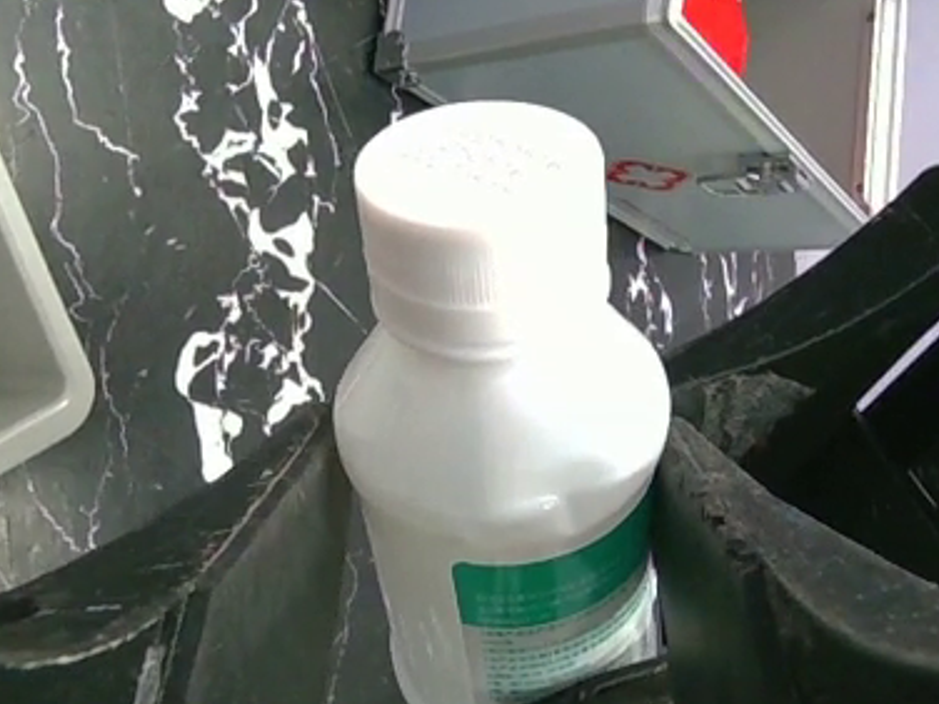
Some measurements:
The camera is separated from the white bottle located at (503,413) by 11.5cm.
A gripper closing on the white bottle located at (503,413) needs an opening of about 4.3cm.
